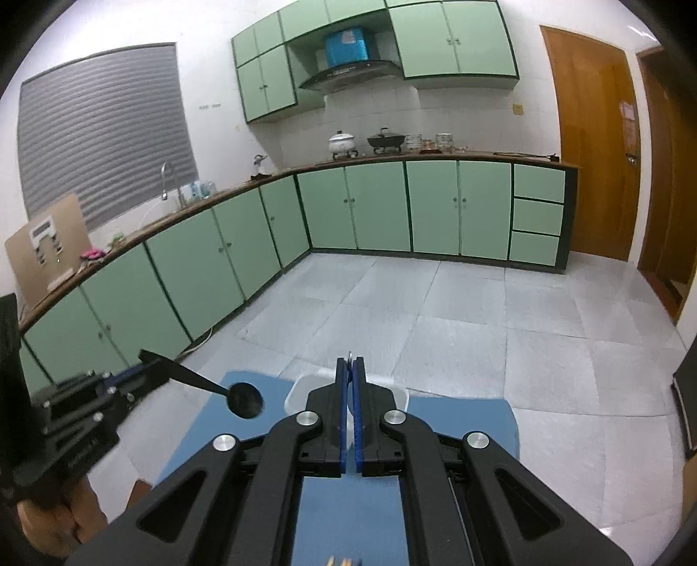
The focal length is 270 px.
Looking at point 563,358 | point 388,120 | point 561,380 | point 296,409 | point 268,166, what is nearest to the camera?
point 296,409

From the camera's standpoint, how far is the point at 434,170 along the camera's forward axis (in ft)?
5.105

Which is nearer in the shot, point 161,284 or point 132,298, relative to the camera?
point 132,298

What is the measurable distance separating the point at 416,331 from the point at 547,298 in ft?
2.923

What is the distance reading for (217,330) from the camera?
1.607m

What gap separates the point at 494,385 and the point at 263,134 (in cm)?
282.8

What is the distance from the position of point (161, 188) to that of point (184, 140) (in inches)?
17.69

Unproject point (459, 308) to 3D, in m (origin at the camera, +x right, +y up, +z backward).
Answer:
(0.622, -0.065, -1.411)

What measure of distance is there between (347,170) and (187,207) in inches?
46.32

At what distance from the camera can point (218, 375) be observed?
1244 millimetres

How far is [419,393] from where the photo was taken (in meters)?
1.002

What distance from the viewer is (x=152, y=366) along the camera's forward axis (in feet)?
0.455

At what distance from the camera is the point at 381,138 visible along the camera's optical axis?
175.3 cm

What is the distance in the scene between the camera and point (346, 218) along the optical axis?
2.081m

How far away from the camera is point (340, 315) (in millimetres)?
1541

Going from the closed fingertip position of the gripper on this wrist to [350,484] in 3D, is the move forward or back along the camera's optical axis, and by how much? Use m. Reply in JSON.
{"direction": "forward", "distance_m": 0.186}

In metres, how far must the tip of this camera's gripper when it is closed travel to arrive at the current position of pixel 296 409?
0.224

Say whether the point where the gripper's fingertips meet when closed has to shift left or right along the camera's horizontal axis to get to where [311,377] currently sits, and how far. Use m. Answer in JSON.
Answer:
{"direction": "left", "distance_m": 0.053}

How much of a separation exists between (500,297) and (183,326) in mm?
1890

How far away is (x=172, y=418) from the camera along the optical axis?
1.000m

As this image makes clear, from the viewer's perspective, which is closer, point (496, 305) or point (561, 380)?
point (561, 380)

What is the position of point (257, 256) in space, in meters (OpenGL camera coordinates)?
(-0.654, 0.289, -1.831)

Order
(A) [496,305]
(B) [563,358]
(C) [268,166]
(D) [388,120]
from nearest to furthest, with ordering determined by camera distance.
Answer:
1. (B) [563,358]
2. (A) [496,305]
3. (D) [388,120]
4. (C) [268,166]

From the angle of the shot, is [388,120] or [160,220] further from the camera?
[388,120]

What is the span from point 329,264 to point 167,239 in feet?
4.142

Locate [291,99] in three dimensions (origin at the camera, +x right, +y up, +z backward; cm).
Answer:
(-47.8, 163.9, -173.9)

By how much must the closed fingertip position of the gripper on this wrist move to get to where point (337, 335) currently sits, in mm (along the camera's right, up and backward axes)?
(-59, -168, -1264)
